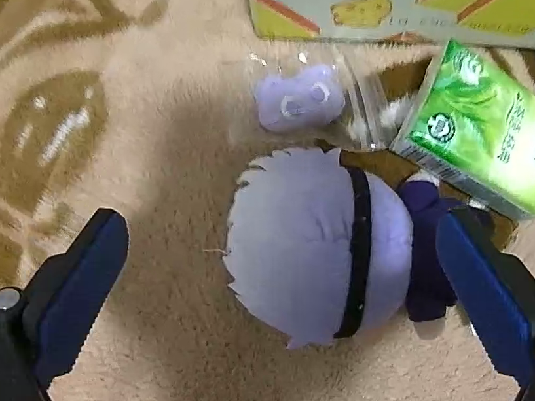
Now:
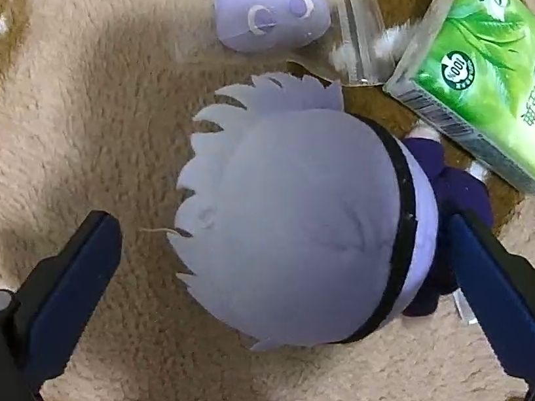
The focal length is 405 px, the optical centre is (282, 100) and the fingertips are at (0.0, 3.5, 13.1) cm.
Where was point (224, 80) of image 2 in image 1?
[267, 154]
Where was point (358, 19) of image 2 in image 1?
[365, 98]
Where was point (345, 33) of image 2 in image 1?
[356, 110]
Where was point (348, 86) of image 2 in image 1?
[360, 151]
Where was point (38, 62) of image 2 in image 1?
[119, 146]
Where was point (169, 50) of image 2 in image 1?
[224, 134]
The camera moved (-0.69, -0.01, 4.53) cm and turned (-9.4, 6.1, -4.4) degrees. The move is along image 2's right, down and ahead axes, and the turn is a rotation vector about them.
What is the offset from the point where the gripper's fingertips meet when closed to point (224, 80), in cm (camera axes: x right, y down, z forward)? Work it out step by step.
Match in image 1: (267, 154)
Lens distortion: small
With the camera's turn undone = (267, 154) rotated by (9.4, -6.1, 4.4) degrees = (222, 84)
Disparity in y = 84 - 80 = 4 px, too small to triangulate
Estimated depth ≈ 13.9 cm
Right of the camera = (x - centre x) * depth / focal length = (224 - 282) * 13.9 / 405 = -2.0 cm
Down from the camera = (y - centre y) * depth / focal length = (80 - 100) * 13.9 / 405 = -0.7 cm
Offset = (right, down, depth) - fingertips = (-2.0, -0.7, 13.9) - (0.0, 3.5, 13.1) = (-2.0, -4.2, 0.8) cm
If I closed now, would that point be between the fingertips? no
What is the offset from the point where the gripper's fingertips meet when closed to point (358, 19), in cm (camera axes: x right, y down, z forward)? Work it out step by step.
Match in image 1: (365, 98)
Lens distortion: small
With the camera's turn undone = (365, 98) rotated by (9.4, -6.1, 4.4) degrees = (324, 36)
Disparity in x = 324 - 358 = -34 px
Pixels from centre = 324 - 282 = 42 px
Depth = (focal length * move right - pixels from centre * move ahead) / disparity = (405 * (-0.69) - 42 * 4.53) / (-34) = (-279.45 - 190.26) / (-34) = -469.71 / (-34) = 13.8 cm
Right of the camera = (x - centre x) * depth / focal length = (358 - 282) * 13.8 / 405 = 2.6 cm
Down from the camera = (y - centre y) * depth / focal length = (19 - 100) * 13.8 / 405 = -2.8 cm
Offset = (right, down, depth) - fingertips = (2.6, -2.8, 13.8) - (0.0, 3.5, 13.1) = (2.6, -6.3, 0.7) cm
If I closed now, would that point be between the fingertips? no
